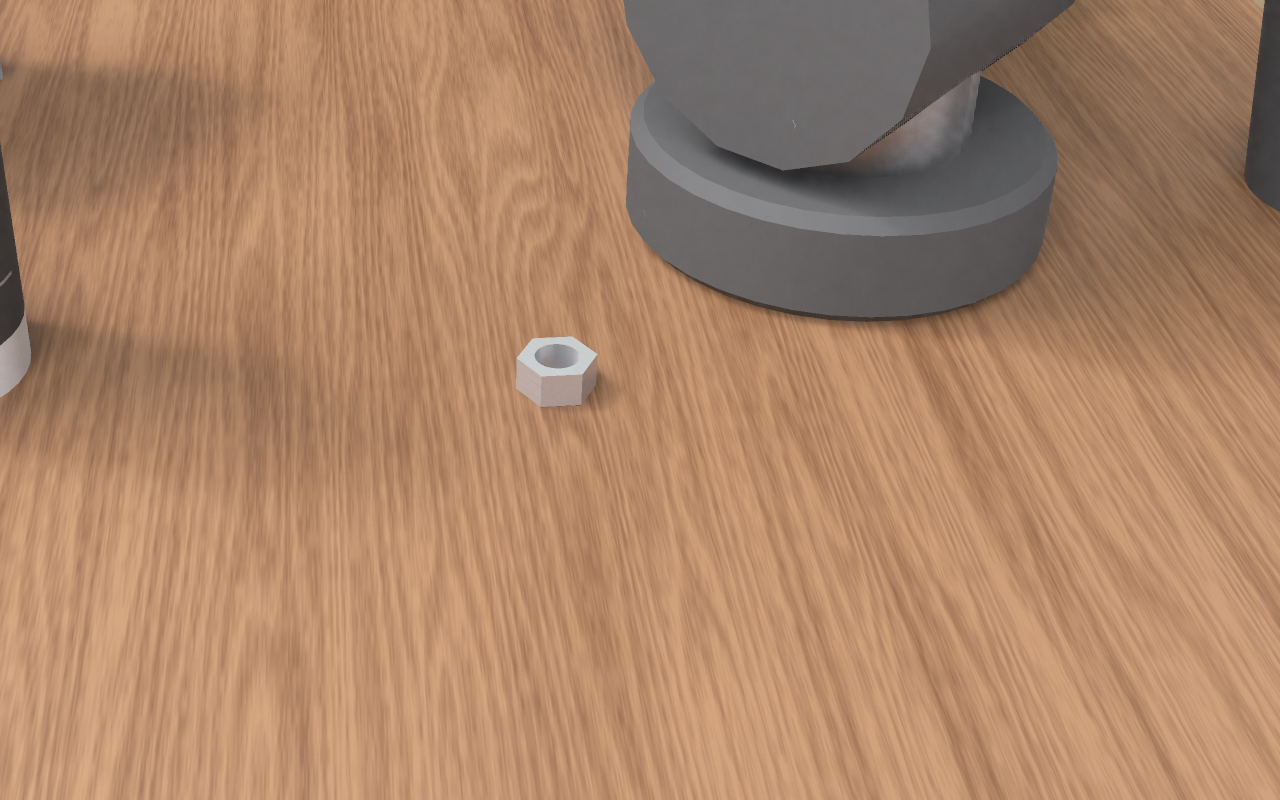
1. please estimate depth for the surface at x=1191, y=791
(Unit: cm) Answer in a sentence.
The distance from the camera to the surface at x=1191, y=791 is 40.6 cm.
2. How do the nut @ x=556, y=371 and the surface at x=275, y=8 compare, which is closer to the camera? Answer in a sentence.
Of the nut @ x=556, y=371 and the surface at x=275, y=8, the camera is closer to the nut @ x=556, y=371.
3. How far away does the surface at x=616, y=35 sit from the point where this was shot, in cm? Answer in a sentence.
The camera sees the surface at x=616, y=35 at a depth of 72.6 cm.
4. If I'm looking through this camera, how far away is the surface at x=734, y=18, in cm? Answer in a sentence.
The surface at x=734, y=18 is at a depth of 53.2 cm.
